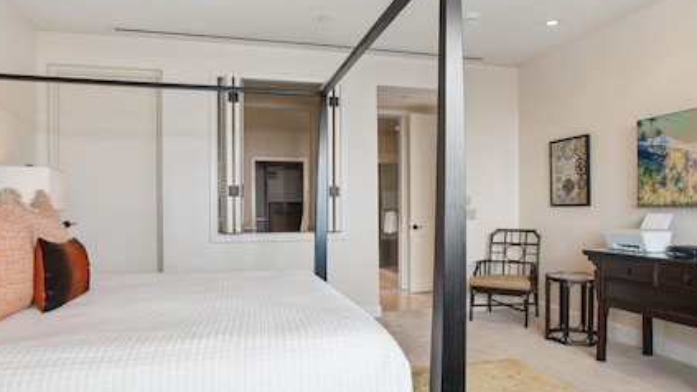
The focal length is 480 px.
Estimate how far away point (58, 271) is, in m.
1.736
